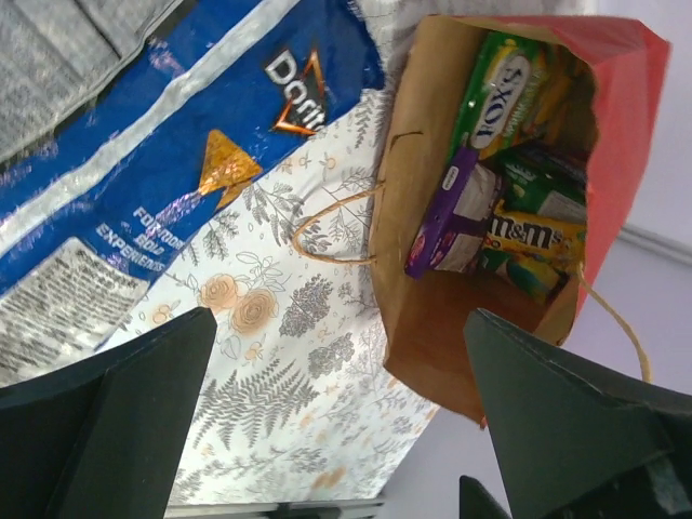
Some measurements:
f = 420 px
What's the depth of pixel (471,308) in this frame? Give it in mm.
523 mm
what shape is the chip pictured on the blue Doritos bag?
roughly triangular
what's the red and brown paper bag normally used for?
It's used for carrying gifts or shopping.
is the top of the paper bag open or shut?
It's open, with the packets inside visible.
